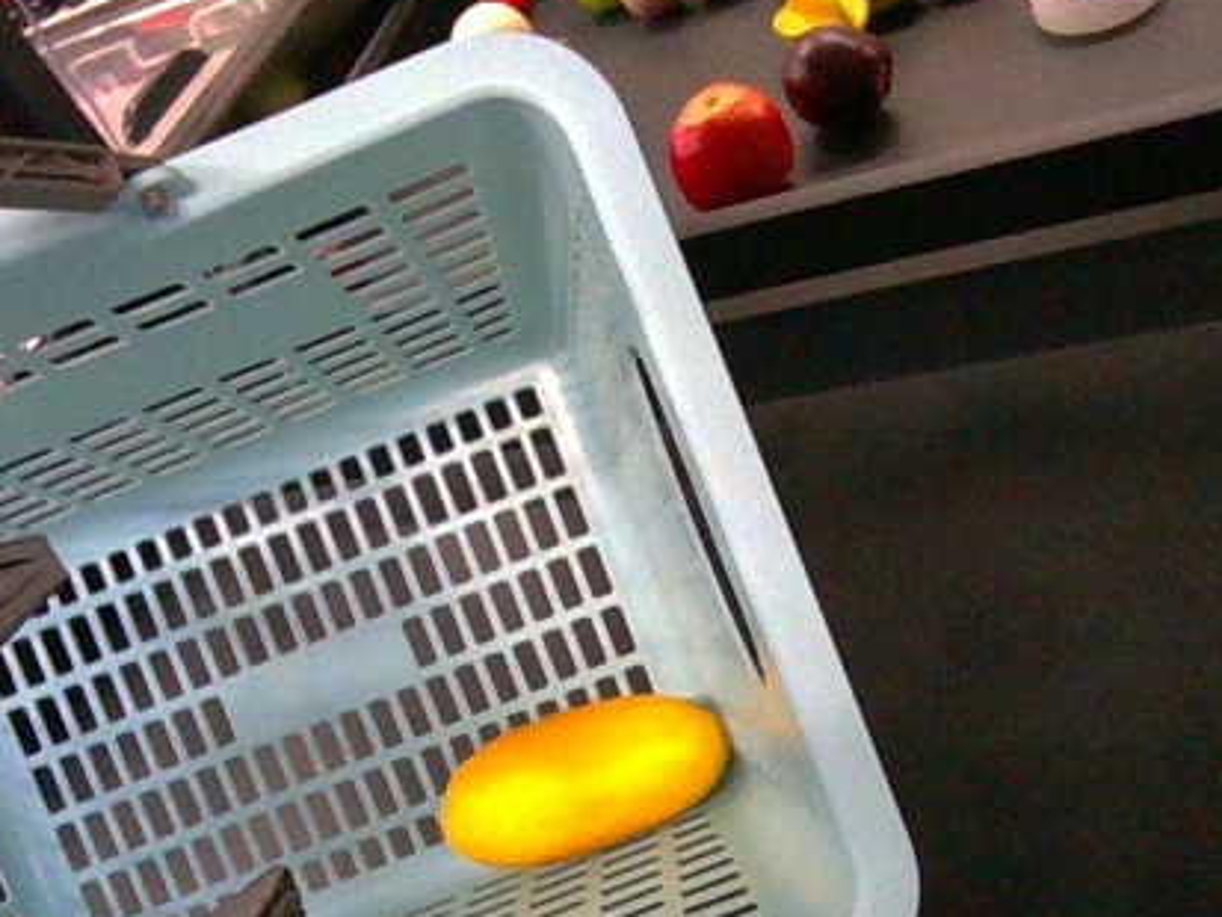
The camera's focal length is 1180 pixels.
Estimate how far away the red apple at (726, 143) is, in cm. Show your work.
Actual span ≈ 9.3 cm
Endpoints: (670, 160), (789, 126)
Apparent span = √((789 − 670)² + (160 − 126)²) = 124 px
Depth = focal length × actual span / apparent span = 1180 × 9.3 / 124 = 88.5 cm
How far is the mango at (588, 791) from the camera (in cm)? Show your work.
Actual span ≈ 5.6 cm
Endpoints: (562, 713), (607, 848)
Apparent span = √((607 − 562)² + (848 − 713)²) = 142 px
Depth = focal length × actual span / apparent span = 1180 × 5.6 / 142 = 46.5 cm
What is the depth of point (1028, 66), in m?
0.884
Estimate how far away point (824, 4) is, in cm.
98.2
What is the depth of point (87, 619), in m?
0.513
